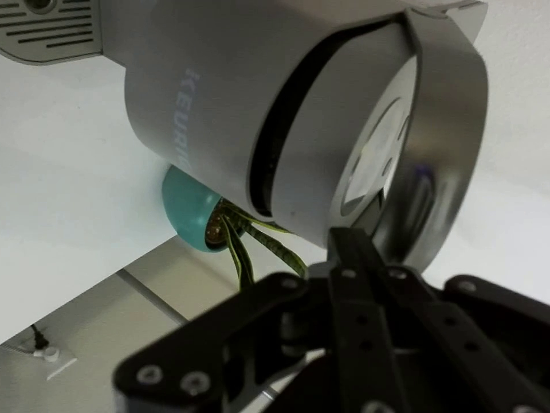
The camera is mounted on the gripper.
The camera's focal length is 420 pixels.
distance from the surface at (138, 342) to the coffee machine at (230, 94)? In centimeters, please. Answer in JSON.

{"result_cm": 108.6}

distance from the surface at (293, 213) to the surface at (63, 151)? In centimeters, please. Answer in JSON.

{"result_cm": 32.9}

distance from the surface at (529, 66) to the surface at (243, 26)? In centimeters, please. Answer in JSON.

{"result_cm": 53.2}

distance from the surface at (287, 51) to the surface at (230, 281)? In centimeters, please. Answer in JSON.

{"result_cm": 114.3}

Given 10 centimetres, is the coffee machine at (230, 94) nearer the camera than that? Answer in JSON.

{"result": false}

